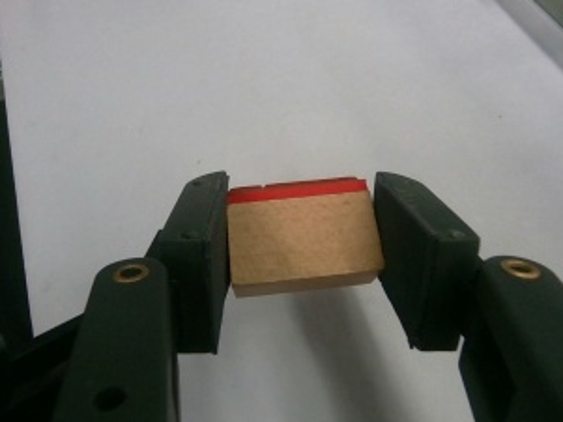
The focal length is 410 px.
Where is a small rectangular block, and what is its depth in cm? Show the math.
Location: (302, 238)
Opposite edges: (297, 182), (309, 288)
Apparent size = sqrt((309 - 297)^2 + (288 - 182)^2) = 107 px
Actual size ≈ 2.6 cm
Depth = focal length * actual size / apparent size = 410 * 2.6 / 107 = 10.0 cm
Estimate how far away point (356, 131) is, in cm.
15.4
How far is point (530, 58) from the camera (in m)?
0.163
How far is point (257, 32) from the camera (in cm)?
18.0
